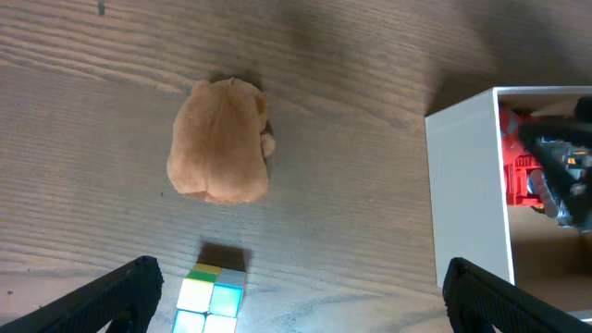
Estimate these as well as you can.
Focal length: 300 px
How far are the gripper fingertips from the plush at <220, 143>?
about 15.2cm
